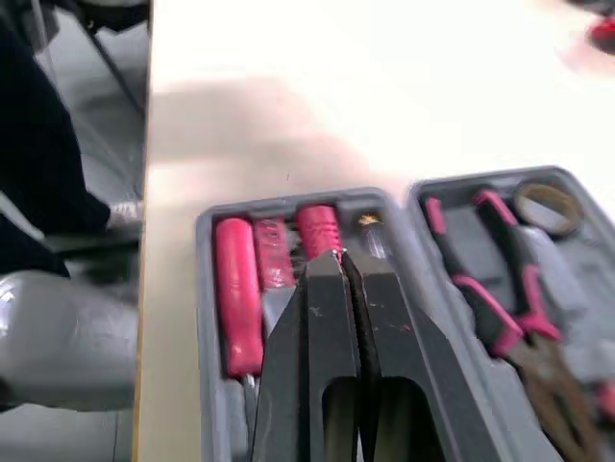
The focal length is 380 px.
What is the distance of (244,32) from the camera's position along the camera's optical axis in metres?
0.366

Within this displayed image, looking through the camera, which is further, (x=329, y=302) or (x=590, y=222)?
(x=590, y=222)

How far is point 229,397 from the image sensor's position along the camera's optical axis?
0.171 meters

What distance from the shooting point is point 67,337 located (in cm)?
27.9

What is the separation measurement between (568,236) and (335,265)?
220 mm

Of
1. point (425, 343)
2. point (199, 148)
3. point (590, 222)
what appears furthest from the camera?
point (199, 148)

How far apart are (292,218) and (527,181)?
0.159 m

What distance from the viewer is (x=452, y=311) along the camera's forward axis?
194mm

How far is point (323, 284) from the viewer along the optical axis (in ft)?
0.239

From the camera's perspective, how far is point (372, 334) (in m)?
0.063

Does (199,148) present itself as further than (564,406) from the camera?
Yes

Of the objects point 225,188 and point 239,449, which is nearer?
point 239,449

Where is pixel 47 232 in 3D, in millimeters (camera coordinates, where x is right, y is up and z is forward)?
(-609, 0, 879)

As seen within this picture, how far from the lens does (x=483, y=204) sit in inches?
9.53

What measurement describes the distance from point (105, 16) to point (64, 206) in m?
0.489

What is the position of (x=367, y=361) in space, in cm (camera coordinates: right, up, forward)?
(1.0, -2.1, 6.1)

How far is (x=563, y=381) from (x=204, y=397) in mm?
168

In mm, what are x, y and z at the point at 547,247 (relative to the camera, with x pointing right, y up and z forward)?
(145, -9, 225)

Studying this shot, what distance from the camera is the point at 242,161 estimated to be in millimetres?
272

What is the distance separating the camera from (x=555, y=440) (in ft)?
0.538

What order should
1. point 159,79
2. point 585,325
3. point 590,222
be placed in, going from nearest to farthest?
1. point 585,325
2. point 590,222
3. point 159,79

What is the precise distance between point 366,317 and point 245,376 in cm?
12.7

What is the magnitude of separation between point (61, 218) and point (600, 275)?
3.185 ft
